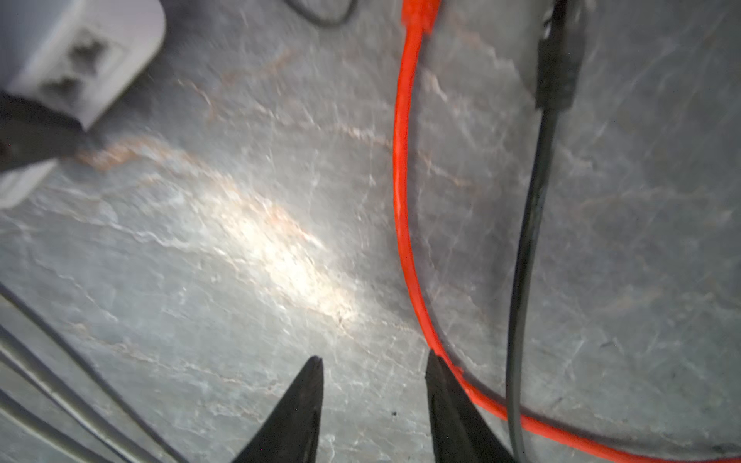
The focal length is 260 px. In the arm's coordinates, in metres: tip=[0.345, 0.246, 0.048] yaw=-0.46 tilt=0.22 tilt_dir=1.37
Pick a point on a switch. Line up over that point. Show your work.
Switch: pixel (80, 52)
Spot straight below the gripper: (375, 313)
Gap right in the image: about -0.097 m
Gap up in the image: about 0.101 m
Image right, in the arm's axes = (cos(yaw), sin(yaw)) = (cos(-0.46), sin(-0.46)) = (0.896, -0.444)
Image up, in the arm's axes = (-sin(yaw), cos(yaw)) = (0.444, 0.896)
Move = gap right * image right + gap up * image up = -0.097 * (0.896, -0.444) + 0.101 * (0.444, 0.896) = (-0.042, 0.134) m
Goal = tip + move = (0.345, 0.246) + (-0.042, 0.134) = (0.303, 0.380) m
Distance to move = sqrt((-0.042)^2 + 0.134^2) = 0.140 m
Lined up to begin with (within 0.02 m)? 0.140 >= 0.02, so no
